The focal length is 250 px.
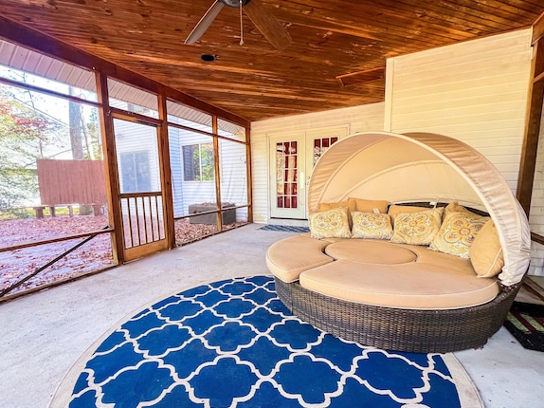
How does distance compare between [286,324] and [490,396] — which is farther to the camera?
[286,324]

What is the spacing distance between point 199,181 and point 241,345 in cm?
668

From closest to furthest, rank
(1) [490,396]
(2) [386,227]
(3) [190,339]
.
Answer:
(1) [490,396]
(3) [190,339]
(2) [386,227]

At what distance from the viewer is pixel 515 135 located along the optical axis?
127 inches

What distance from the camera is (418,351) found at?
5.93 ft

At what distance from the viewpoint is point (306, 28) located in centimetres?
293

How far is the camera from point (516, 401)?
1425 mm

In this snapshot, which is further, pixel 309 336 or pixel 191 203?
pixel 191 203

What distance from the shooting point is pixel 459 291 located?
1746mm

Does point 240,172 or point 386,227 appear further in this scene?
point 240,172

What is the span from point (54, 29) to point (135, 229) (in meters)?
3.73

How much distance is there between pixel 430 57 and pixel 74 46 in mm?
4542

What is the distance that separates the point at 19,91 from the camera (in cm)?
274

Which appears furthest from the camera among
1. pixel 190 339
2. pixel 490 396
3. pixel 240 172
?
pixel 240 172

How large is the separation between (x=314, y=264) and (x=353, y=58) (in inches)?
119

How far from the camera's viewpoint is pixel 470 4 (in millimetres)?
2626

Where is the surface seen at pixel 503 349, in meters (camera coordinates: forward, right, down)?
(1.86, 1.67, 1.06)

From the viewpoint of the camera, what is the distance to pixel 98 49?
3195 mm

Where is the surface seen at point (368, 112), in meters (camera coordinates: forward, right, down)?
(5.99, 2.19, -2.08)

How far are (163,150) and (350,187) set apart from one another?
127 inches

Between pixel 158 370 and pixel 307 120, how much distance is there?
20.3ft

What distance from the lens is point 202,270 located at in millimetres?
3489

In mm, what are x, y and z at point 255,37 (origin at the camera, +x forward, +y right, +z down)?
(2977, -197, -1899)
